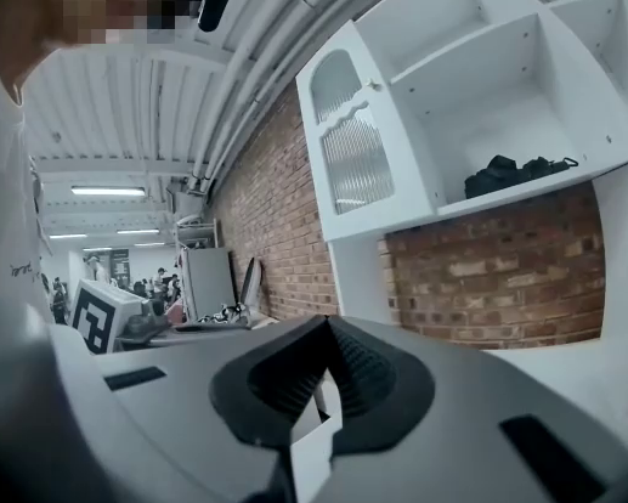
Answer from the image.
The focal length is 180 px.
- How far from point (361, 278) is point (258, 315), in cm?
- 144.7 centimeters.
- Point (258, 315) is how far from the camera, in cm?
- 173.9 centimeters.
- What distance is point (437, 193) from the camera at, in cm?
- 34.6 centimeters.
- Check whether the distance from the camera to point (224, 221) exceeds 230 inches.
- No.
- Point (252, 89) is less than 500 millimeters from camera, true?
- No.
